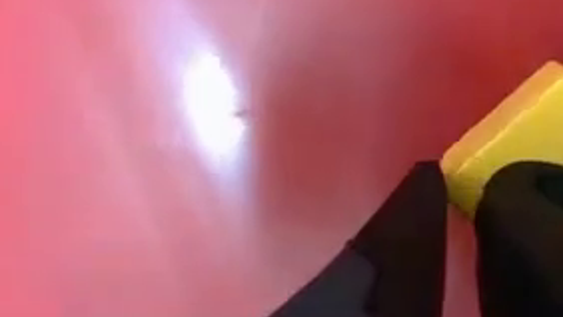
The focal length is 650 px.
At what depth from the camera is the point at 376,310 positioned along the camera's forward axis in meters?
0.062

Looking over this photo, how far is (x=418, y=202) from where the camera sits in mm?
87

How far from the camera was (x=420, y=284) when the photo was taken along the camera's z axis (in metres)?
0.067

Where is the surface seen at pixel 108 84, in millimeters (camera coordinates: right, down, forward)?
(-38, -17, 155)

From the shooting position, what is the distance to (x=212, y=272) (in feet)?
0.522

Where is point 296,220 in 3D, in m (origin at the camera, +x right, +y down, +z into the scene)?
(0.004, 0.013, 0.150)

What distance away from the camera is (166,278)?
0.163 metres

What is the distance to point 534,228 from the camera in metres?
0.076

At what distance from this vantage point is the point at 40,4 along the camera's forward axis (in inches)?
6.13

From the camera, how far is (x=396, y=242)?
0.248 ft

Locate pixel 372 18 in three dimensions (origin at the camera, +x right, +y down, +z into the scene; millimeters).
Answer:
(19, -29, 133)

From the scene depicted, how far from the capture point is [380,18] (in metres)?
0.132
